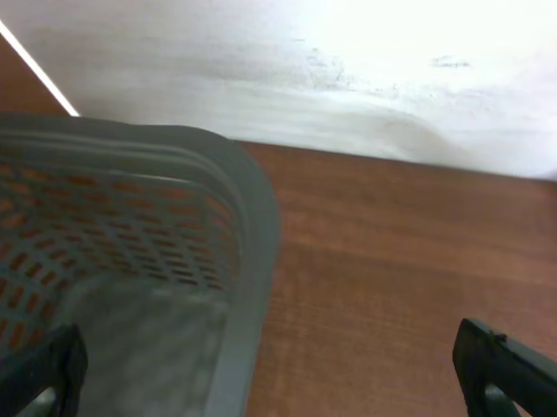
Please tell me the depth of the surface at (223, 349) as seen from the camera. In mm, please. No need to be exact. It's 165 mm away.
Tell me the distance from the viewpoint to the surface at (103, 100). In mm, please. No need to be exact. The depth is 568 mm.
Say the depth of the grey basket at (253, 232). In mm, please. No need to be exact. The grey basket at (253, 232) sits about 192 mm away.
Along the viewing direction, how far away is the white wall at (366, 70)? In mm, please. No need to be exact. Roughly 417 mm.
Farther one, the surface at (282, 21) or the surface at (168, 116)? The farther one is the surface at (168, 116).
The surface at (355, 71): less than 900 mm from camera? yes
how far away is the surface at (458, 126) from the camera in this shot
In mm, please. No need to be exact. 462 mm, roughly.
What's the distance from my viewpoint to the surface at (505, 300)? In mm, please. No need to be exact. Approximately 443 mm.
